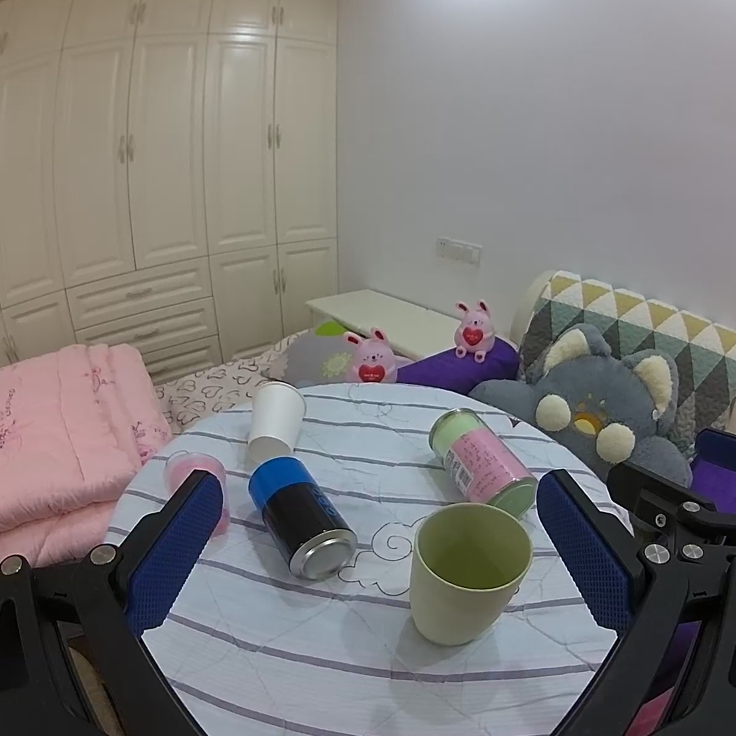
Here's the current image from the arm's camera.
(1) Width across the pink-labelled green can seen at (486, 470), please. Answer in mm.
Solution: 64 millimeters
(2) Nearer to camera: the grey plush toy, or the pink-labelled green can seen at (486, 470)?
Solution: the pink-labelled green can
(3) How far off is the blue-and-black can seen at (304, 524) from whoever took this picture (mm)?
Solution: 286 millimeters
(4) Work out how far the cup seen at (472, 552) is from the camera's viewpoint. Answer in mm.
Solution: 260 millimeters
